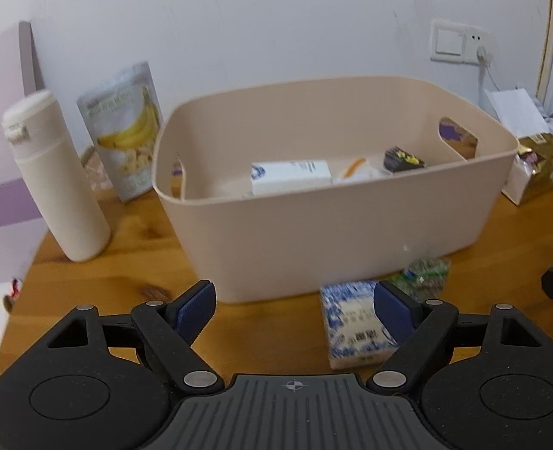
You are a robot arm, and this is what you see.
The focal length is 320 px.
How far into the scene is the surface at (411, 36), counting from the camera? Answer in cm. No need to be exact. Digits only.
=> 51
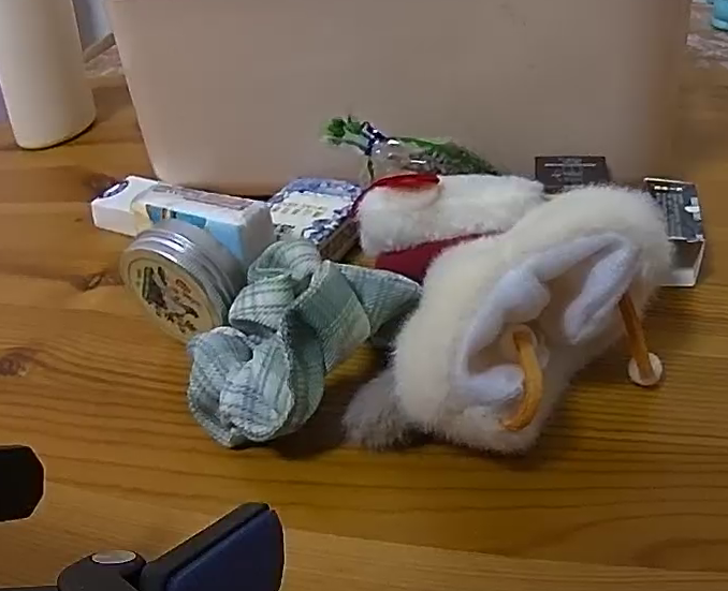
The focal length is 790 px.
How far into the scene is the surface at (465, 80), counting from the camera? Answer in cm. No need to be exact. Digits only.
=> 34
